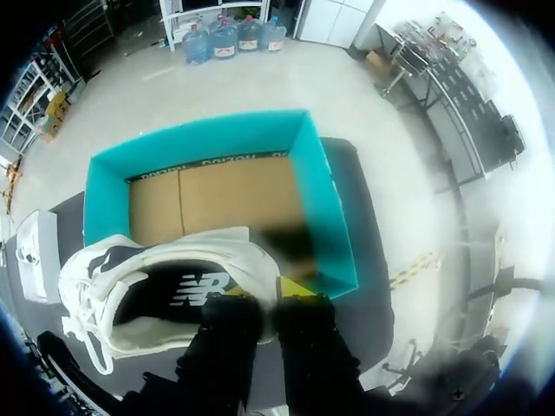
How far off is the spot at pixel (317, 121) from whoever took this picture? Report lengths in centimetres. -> 139.9
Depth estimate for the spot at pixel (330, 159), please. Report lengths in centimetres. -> 42.7
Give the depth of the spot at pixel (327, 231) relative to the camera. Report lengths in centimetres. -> 28.7
